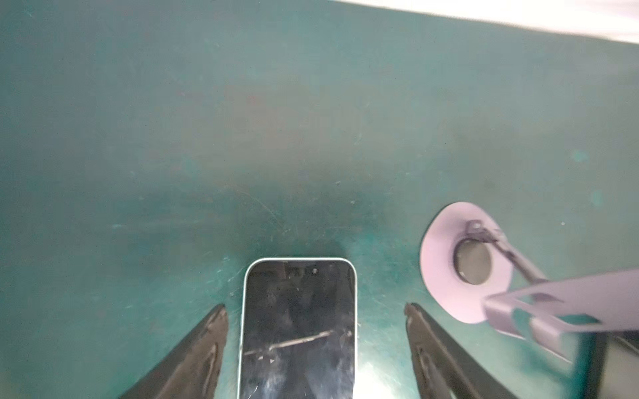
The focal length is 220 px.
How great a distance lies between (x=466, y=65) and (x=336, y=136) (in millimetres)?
153

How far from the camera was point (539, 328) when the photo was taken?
0.432 feet

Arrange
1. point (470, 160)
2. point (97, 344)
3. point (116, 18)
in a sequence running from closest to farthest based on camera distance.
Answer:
point (97, 344), point (116, 18), point (470, 160)

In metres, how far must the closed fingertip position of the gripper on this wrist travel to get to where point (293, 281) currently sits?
0.058

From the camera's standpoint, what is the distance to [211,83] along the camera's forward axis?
16.0cm

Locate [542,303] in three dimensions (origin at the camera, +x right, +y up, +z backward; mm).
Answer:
(121, -56, -119)

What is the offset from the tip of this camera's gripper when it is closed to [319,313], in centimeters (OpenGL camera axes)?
(0.3, -2.6, -5.7)

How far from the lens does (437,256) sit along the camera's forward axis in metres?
0.175

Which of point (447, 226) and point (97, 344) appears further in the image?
point (447, 226)

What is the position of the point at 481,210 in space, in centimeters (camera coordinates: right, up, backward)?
(14.1, -1.5, -19.1)

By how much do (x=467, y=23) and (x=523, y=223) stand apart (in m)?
0.189

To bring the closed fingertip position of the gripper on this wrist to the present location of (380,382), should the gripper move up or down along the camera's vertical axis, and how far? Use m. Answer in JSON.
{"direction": "down", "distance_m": 0.071}

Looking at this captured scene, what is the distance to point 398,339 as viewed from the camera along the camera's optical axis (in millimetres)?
160

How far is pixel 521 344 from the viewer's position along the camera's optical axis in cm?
18.2

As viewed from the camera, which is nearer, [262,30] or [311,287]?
[311,287]

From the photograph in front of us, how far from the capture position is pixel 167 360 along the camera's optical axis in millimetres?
65

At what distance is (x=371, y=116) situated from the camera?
18.4 centimetres

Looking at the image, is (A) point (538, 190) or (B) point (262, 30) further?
(A) point (538, 190)

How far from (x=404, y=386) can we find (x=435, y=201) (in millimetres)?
127

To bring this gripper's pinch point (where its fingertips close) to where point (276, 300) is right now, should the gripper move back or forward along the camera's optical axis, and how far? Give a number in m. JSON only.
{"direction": "forward", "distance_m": 0.052}

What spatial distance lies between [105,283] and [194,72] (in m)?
0.137

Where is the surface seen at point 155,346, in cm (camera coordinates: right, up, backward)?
(-9.3, -8.4, -12.9)

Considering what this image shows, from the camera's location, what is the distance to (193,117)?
0.154 metres

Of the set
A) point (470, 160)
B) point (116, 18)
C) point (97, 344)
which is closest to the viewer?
point (97, 344)

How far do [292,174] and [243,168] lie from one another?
1.35 inches

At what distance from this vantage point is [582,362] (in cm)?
19.1

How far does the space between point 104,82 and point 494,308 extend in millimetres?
270
